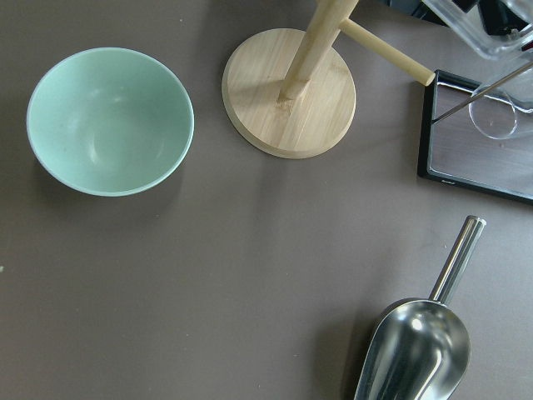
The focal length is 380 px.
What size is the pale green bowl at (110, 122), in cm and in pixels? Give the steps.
Physical size ≈ 13.3 cm
Edges: (27, 121), (193, 121)
Apparent size = 193 - 27 = 166 px
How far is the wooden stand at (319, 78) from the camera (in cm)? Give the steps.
Physical size ≈ 12.8 cm
Edges: (287, 29), (350, 124)
Apparent size = √((350 - 287)² + (124 - 29)²) = 114 px
Distance = focal length × physical size / apparent size = 380 × 12.8 / 114 = 42.7 cm
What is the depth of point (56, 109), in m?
0.338
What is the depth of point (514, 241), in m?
0.449
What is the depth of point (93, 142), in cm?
36.6
